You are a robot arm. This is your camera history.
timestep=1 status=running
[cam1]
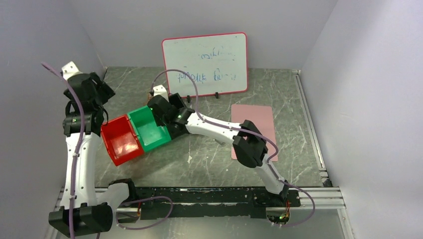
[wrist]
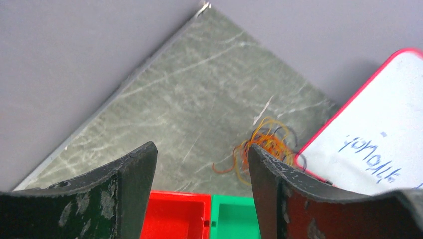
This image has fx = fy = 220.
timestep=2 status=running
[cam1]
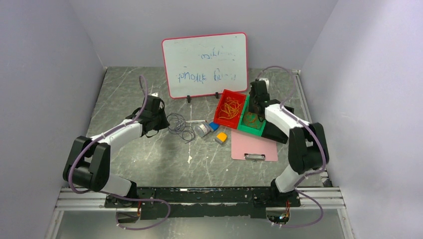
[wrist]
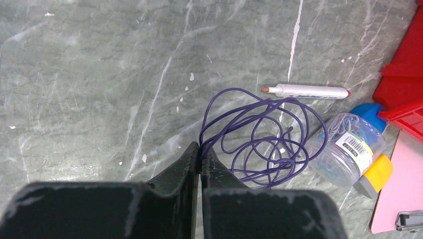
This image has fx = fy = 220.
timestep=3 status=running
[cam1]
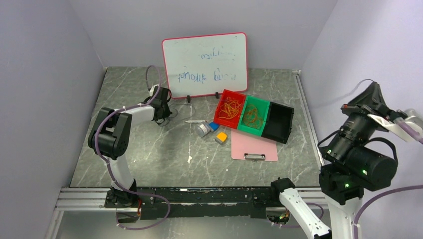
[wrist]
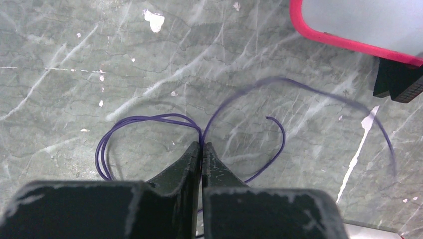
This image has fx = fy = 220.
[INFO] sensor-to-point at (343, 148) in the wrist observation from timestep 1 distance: 450 millimetres
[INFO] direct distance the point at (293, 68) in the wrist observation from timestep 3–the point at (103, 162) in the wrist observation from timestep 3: 147 millimetres
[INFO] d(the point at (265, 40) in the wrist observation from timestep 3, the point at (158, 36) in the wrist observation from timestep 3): 71 millimetres
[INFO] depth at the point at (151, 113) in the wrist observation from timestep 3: 144 millimetres
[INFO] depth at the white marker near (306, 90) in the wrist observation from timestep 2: 218 millimetres
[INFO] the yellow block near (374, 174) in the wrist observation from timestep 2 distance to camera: 267 millimetres
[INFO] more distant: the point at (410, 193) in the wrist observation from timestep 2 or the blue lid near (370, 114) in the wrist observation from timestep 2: the point at (410, 193) in the wrist observation from timestep 2
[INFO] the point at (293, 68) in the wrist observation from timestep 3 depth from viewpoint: 153 millimetres
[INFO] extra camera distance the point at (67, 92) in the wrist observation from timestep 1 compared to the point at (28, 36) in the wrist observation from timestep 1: 115 millimetres
